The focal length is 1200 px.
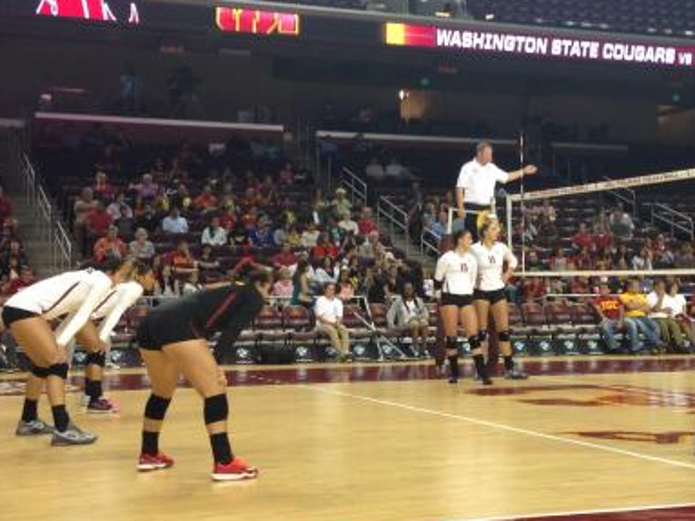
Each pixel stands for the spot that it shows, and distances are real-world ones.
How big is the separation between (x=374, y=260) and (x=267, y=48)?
675cm

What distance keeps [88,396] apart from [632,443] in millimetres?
4949

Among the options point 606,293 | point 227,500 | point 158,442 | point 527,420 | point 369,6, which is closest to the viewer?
point 227,500

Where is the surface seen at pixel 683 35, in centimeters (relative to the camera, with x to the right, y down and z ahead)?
(812, -545, 2825)

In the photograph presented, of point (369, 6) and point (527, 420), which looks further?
point (369, 6)

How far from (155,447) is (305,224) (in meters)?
15.3

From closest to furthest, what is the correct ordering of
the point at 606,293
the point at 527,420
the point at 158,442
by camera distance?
the point at 158,442, the point at 527,420, the point at 606,293

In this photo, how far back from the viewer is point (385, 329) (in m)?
18.8

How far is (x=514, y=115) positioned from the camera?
3180 centimetres

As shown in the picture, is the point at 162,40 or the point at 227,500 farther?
the point at 162,40

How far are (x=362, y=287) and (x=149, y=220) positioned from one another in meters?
4.00

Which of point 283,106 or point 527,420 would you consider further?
point 283,106

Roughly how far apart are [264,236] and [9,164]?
22.3ft

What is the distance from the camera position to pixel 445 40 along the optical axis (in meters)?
24.9

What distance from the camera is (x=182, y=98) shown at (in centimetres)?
2771

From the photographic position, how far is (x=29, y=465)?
7479mm

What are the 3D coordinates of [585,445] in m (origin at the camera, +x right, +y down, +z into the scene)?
(1.59, 1.23, 7.92)

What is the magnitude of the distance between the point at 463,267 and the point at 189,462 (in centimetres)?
578

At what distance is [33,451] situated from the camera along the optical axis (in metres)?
8.20

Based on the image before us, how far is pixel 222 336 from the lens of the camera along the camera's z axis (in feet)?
22.5

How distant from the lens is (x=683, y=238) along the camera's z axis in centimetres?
2533

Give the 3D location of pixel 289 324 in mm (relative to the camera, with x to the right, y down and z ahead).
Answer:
(-866, 955, 18252)

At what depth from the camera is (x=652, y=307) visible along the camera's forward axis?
19.9 m
